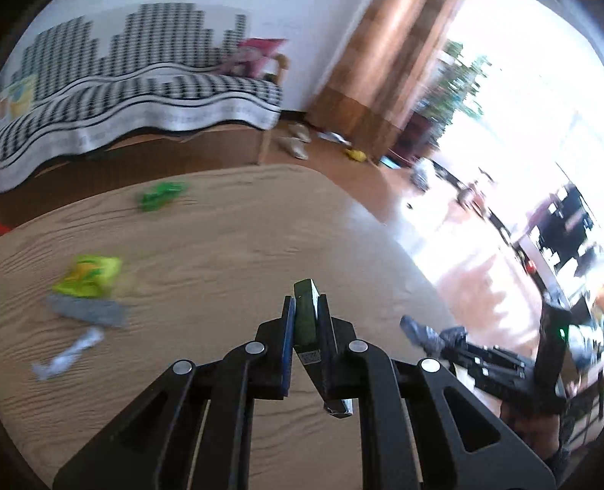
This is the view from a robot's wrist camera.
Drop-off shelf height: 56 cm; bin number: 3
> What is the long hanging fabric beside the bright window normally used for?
It is normally used to block light and give privacy.
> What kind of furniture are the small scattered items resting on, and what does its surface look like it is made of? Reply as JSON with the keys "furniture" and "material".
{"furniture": "table", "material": "wood"}
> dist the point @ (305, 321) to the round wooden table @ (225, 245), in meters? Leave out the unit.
0.236
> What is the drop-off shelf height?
The drop-off shelf height is 56 cm.
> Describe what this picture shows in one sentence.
A black gripper holds a dark, slim object over a table scattered with small items, with a covered sofa, a curtain and a potted plant in the background and another gripper at the right.
